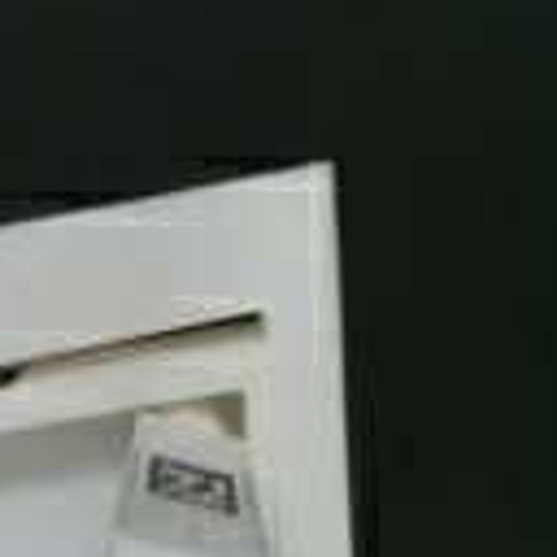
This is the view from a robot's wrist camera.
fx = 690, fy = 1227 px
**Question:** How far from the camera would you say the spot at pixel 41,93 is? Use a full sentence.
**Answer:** The range from the camera to the spot at pixel 41,93 is 20.2cm.

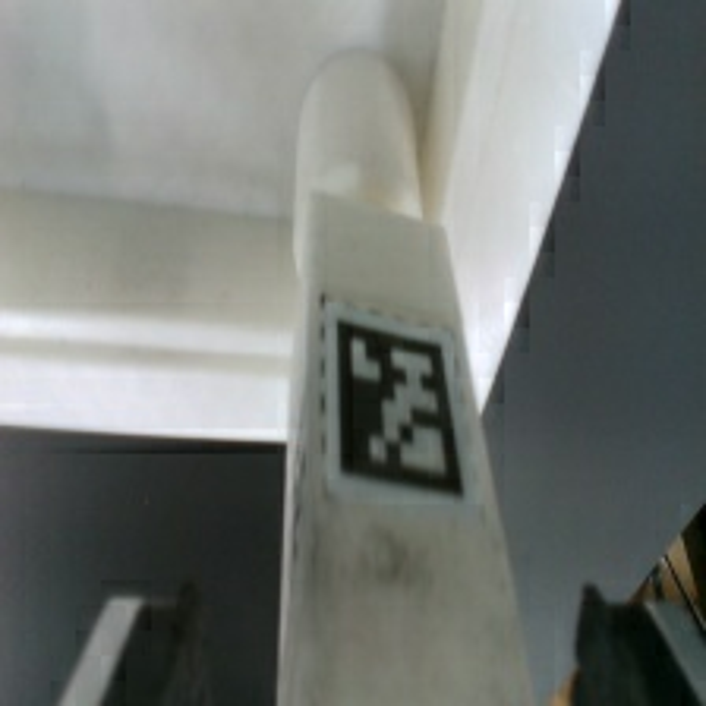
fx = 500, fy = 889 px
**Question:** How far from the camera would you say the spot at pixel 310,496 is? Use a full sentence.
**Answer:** The range from the camera to the spot at pixel 310,496 is 7.2cm.

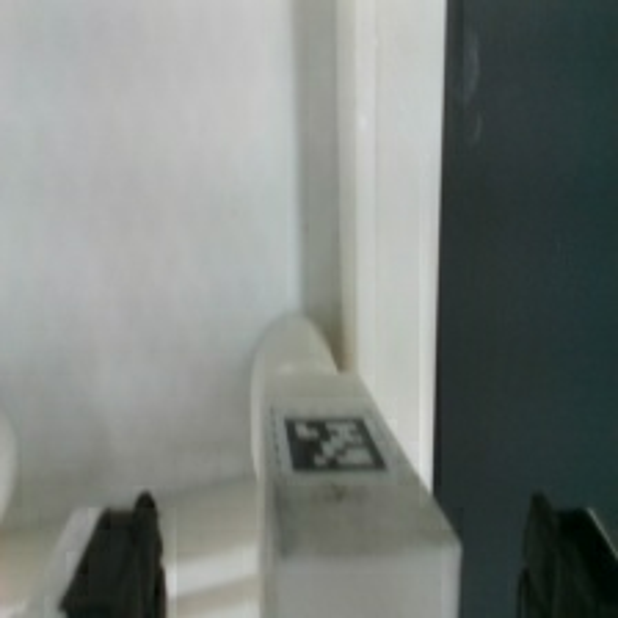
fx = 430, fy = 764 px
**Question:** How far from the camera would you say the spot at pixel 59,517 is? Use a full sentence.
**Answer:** The range from the camera to the spot at pixel 59,517 is 15.9cm.

